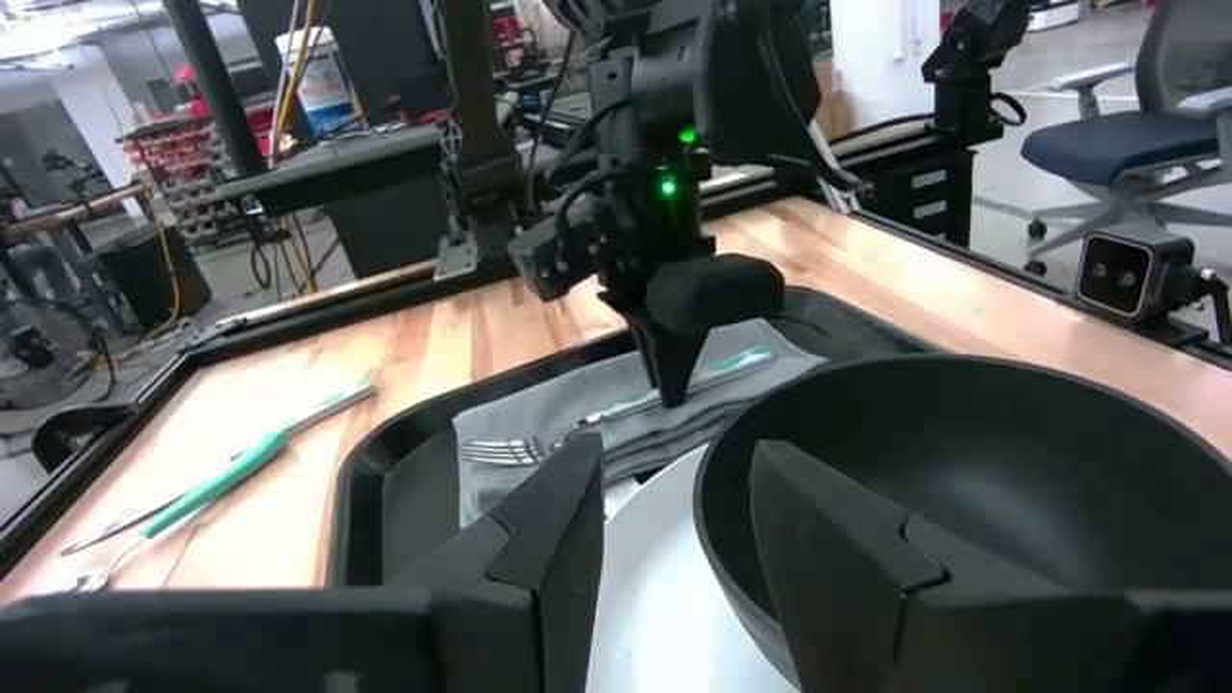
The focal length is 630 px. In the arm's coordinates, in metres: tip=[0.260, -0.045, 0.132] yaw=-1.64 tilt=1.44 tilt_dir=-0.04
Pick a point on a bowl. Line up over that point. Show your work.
Bowl: pixel (965, 480)
Where the gripper would land: below the image
Gap right in the image ≈ 0.104 m
Gap up in the image ≈ 0.107 m
Image right, in the arm's axes = (cos(yaw), sin(yaw)) = (cos(-1.64), sin(-1.64)) = (-0.069, -0.998)
Image up, in the arm's axes = (-sin(yaw), cos(yaw)) = (0.998, -0.069)
Move = gap right * image right + gap up * image up = 0.104 * (-0.069, -0.998) + 0.107 * (0.998, -0.069) = (0.100, -0.111) m
New position = tip + move = (0.260, -0.045) + (0.100, -0.111) = (0.360, -0.156) m
Distance to move = sqrt(0.100^2 + (-0.111)^2) = 0.149 m
Already lined up (within 0.02 m)? 0.149 >= 0.02, so no
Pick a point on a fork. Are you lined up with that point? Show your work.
Fork: pixel (505, 449)
Where the gripper would land: below the image
Gap right in the image ≈ -0.116 m
Gap up in the image ≈ 0.225 m
Image right, in the arm's axes = (cos(yaw), sin(yaw)) = (cos(-1.64), sin(-1.64)) = (-0.069, -0.998)
Image up, in the arm's axes = (-sin(yaw), cos(yaw)) = (0.998, -0.069)
Move = gap right * image right + gap up * image up = -0.116 * (-0.069, -0.998) + 0.225 * (0.998, -0.069) = (0.233, 0.100) m
New position = tip + move = (0.260, -0.045) + (0.233, 0.100) = (0.493, 0.055) m
Distance to move = sqrt(0.233^2 + 0.100^2) = 0.254 m
Lined up (within 0.02 m)? 0.254 >= 0.02, so no
